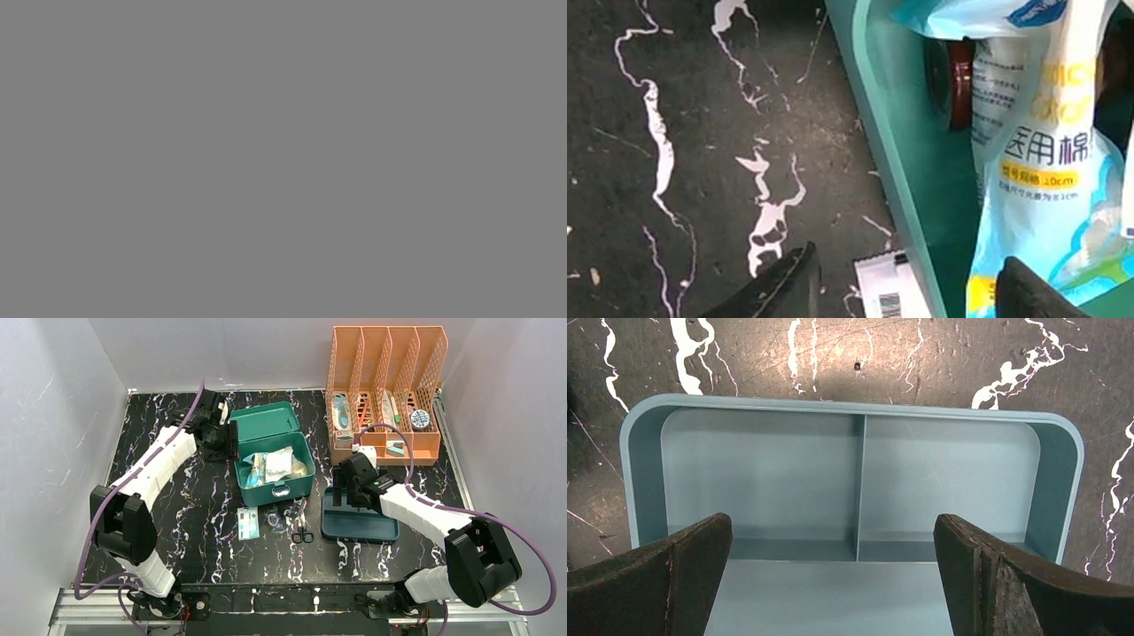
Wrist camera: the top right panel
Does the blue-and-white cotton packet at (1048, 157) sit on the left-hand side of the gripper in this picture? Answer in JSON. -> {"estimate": false}
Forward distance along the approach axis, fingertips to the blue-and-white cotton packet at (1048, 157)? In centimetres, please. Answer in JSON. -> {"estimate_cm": 5.2}
